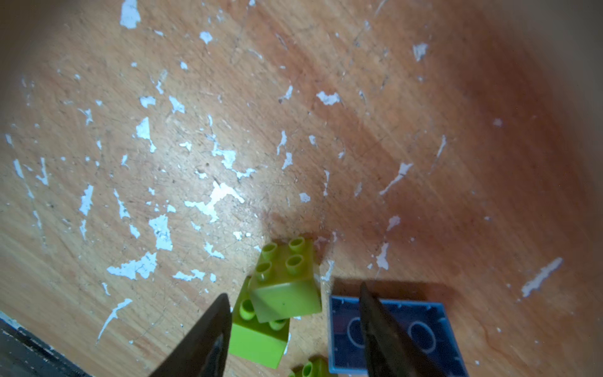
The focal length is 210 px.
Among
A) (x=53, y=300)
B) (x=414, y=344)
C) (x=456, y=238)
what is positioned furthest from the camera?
(x=53, y=300)

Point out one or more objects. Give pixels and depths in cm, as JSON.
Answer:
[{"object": "tilted lime brick", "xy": [284, 293], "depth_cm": 9.9}, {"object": "blue brick", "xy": [342, 326], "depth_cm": 11.6}]

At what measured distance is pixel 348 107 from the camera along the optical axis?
0.347 feet

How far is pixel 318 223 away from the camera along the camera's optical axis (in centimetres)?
12.3

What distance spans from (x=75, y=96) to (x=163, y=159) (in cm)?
5.4

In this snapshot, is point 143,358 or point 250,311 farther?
point 143,358

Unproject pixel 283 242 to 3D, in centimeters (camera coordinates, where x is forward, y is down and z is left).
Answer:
(12.8, 3.3, 0.7)

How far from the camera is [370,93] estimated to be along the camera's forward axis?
10.3cm

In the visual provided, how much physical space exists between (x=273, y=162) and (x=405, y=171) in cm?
7.1

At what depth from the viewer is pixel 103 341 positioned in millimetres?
162

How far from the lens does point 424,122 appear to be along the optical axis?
105mm

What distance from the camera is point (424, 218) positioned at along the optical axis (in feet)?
0.39

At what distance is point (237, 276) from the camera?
137 mm

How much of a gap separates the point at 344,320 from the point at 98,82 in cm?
17.8

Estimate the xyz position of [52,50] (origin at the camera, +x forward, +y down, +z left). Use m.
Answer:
(0.108, -0.064, 0.125)

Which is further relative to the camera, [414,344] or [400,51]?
[400,51]

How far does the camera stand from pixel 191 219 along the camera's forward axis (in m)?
0.13

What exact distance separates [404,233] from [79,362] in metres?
0.27
